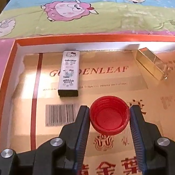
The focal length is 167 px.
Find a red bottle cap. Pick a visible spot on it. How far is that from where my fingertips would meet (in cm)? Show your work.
Where the fingertips would meet: at (110, 110), depth: about 13.1 cm
Red bottle cap: at (109, 116), depth: about 12.5 cm
Forward = object depth - fingertip depth = 12.5 - 13.1 = -0.6 cm
Right of the fingertips: about -0.1 cm
Down from the fingertips: about 0.3 cm
Straight-line distance = sqrt(forward^2 + right^2 + down^2) = sqrt((-0.6)^2 + (-0.1)^2 + 0.3^2) = 0.7 cm
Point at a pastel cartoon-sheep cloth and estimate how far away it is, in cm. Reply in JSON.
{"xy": [85, 10], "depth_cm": 36.4}
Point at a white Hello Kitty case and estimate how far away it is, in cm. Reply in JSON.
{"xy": [69, 73], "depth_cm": 21.1}
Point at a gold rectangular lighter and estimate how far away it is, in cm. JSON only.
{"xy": [151, 64], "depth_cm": 23.8}
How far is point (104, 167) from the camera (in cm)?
15.0
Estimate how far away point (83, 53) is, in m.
0.259
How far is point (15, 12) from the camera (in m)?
0.338
